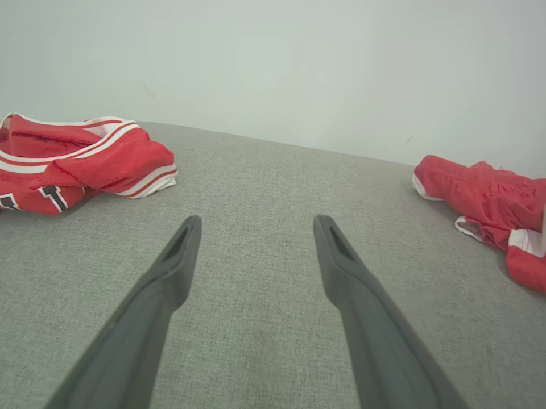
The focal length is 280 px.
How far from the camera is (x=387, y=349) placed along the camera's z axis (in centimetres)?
6.0

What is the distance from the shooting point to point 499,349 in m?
0.197

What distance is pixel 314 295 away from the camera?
209 millimetres

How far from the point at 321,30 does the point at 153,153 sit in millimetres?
450

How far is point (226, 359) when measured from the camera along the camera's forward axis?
0.547ft

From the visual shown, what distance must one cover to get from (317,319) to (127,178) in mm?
209

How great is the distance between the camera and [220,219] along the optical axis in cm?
26.1

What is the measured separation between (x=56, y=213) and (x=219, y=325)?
7.00 inches

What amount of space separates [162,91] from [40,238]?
490 mm

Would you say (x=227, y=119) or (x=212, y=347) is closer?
(x=212, y=347)

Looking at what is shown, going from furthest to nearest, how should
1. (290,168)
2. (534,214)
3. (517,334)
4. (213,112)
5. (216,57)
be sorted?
(213,112)
(216,57)
(290,168)
(534,214)
(517,334)

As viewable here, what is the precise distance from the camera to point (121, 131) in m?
0.270

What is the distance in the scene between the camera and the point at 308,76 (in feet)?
1.902

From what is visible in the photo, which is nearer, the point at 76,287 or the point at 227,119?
the point at 76,287

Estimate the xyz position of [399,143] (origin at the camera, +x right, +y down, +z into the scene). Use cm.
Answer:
(28.3, -13.7, 63.7)

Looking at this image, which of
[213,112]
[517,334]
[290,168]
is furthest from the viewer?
[213,112]

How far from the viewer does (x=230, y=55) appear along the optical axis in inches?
22.36

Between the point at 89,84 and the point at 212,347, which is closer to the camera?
the point at 212,347

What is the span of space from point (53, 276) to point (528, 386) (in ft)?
1.138

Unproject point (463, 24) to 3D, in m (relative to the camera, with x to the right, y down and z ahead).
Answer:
(0.349, -0.331, 0.519)

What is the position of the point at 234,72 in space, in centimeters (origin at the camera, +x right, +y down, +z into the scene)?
(-8.1, -27.9, 58.3)

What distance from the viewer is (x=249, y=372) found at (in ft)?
0.535

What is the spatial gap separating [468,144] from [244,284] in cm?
64.5
